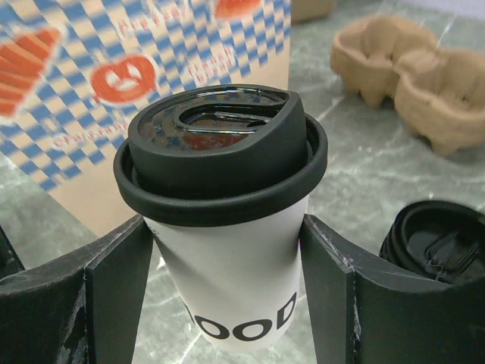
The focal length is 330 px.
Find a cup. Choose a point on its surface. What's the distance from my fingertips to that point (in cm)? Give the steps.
Where the fingertips would meet: at (229, 221), depth ≈ 14.9 cm
Cup: at (219, 162), depth ≈ 10.1 cm
Forward = object depth - fingertip depth = 10.1 - 14.9 = -4.8 cm
Right of the fingertips ≈ -0.1 cm
Down from the fingertips ≈ -2.4 cm
Straight-line distance = sqrt(forward^2 + right^2 + down^2) = sqrt((-4.8)^2 + (-0.1)^2 + (-2.4)^2) = 5.4 cm
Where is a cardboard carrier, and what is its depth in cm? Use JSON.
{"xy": [45, 68], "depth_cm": 22.0}
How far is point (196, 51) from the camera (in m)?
0.275
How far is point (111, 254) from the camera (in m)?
0.096
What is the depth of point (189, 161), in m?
0.101
